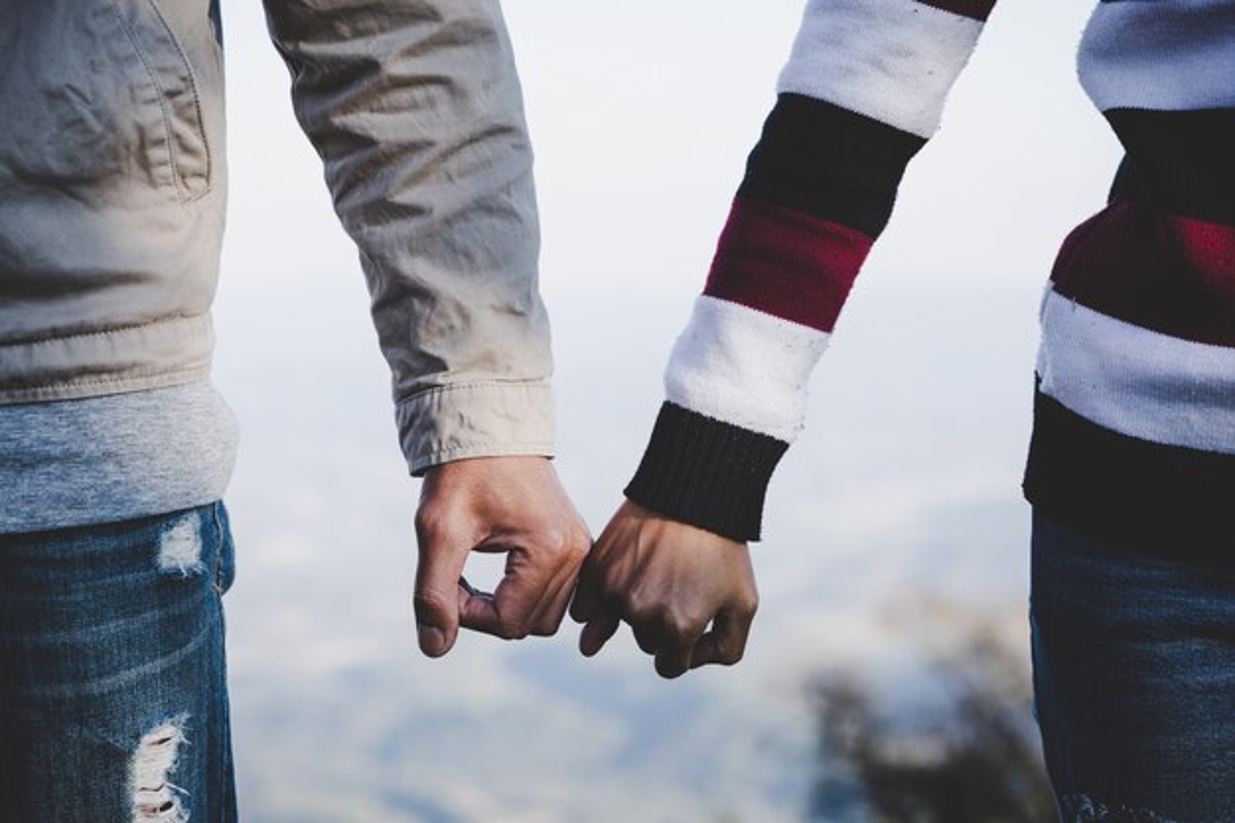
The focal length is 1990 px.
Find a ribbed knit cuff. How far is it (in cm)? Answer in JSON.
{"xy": [707, 472], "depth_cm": 123.5}
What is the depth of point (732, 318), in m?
1.25
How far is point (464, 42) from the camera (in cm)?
131.2
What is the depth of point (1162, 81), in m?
1.11
